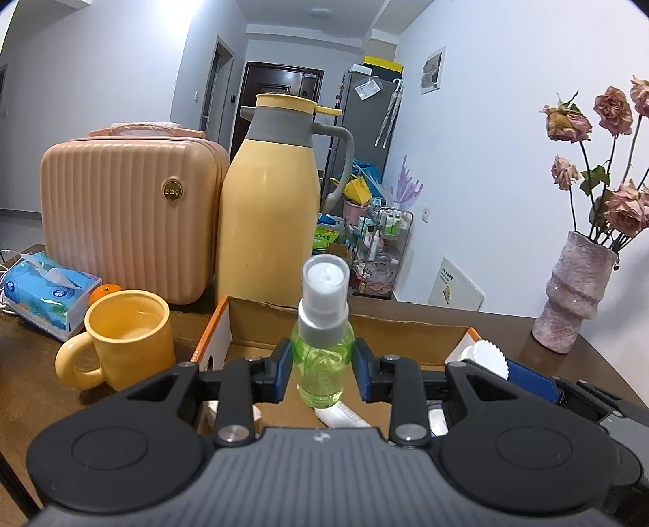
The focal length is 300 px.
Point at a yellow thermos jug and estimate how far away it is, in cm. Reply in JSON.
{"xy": [271, 189], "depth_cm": 35.7}
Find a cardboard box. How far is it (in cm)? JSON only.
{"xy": [242, 328], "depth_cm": 36.5}
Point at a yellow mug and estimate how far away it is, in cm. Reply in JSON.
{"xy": [127, 324], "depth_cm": 29.6}
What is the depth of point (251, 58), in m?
3.65
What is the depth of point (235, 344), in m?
0.37
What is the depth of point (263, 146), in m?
0.35
